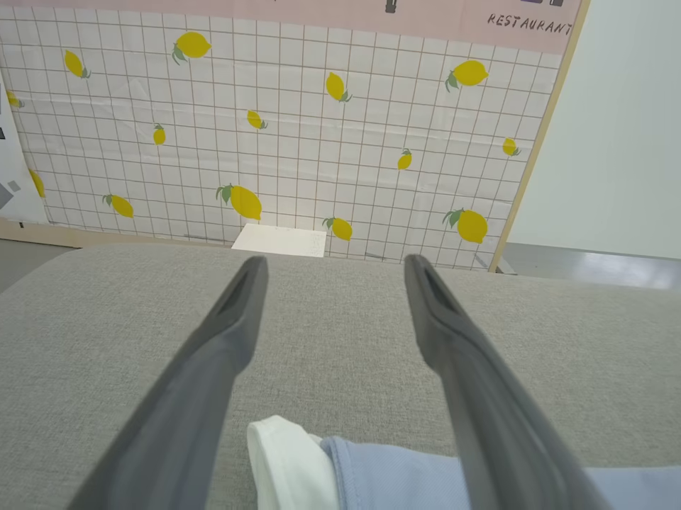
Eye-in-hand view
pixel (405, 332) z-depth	11.8 in
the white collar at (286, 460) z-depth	6.4 in
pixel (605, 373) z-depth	11.1 in
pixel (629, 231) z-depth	43.7 in
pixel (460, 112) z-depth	30.2 in
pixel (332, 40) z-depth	27.3 in
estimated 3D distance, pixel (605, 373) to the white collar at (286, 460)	10.4 in
